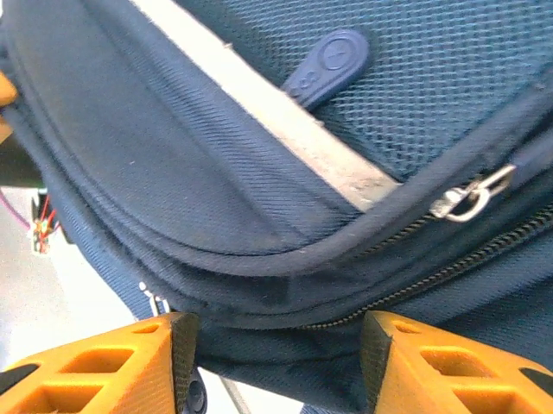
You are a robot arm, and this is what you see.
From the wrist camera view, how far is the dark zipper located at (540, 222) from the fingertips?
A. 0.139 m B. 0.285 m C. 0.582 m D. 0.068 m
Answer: D
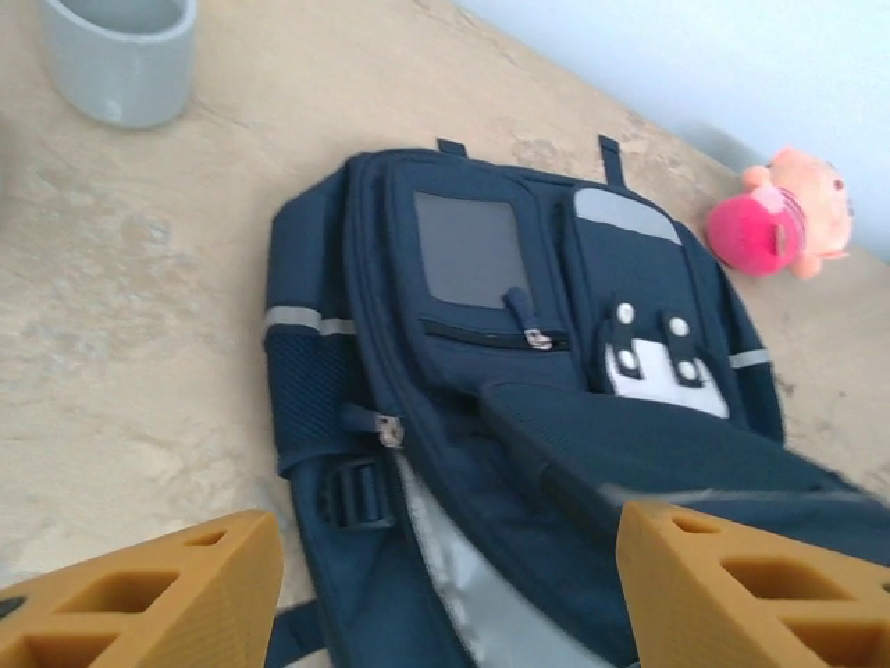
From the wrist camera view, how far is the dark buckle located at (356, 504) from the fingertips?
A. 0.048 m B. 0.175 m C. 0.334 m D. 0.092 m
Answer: B
